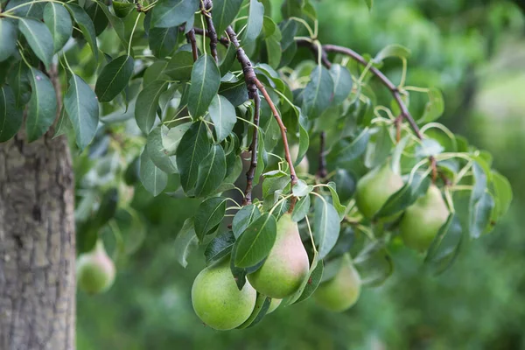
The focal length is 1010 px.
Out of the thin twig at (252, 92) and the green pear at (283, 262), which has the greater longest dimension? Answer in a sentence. The thin twig wins.
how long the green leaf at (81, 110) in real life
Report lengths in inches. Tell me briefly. Around 2.9in, longest side.
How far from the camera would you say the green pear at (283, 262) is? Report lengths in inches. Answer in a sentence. The green pear at (283, 262) sits about 39.2in away.
